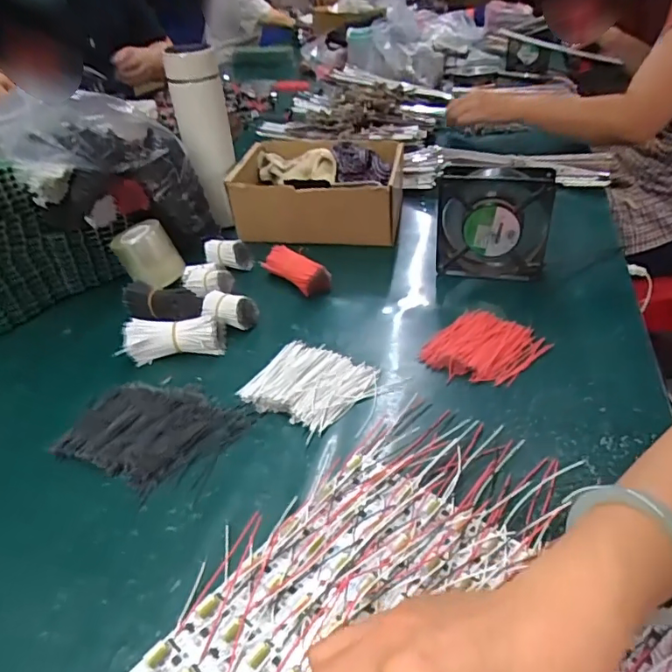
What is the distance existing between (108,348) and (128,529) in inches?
8.75

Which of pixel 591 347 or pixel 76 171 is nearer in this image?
pixel 591 347

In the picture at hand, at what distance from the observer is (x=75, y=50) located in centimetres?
116.8

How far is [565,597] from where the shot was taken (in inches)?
9.25

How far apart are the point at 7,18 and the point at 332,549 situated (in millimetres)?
1286

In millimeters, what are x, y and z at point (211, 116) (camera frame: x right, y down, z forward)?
(-152, -267, 658)

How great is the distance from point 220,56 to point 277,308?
1.835 meters

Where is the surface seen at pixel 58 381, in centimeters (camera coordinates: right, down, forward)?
(-26.0, 4.3, 50.4)

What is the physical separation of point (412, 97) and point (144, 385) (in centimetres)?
99.4

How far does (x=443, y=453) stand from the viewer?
1.318 feet

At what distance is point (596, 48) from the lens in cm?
109.4

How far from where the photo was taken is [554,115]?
101.9cm

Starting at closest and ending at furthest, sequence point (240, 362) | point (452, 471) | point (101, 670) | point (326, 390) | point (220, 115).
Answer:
1. point (101, 670)
2. point (452, 471)
3. point (326, 390)
4. point (240, 362)
5. point (220, 115)

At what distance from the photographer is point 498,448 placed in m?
0.403

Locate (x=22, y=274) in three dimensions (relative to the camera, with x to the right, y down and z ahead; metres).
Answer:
(-0.333, -0.065, 0.575)

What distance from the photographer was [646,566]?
241 mm

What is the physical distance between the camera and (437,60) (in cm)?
154.2

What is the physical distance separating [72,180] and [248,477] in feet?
1.241

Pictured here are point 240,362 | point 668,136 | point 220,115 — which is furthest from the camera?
point 668,136

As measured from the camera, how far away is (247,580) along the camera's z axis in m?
0.328

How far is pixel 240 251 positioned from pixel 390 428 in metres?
0.322

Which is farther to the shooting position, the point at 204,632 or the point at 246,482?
the point at 246,482
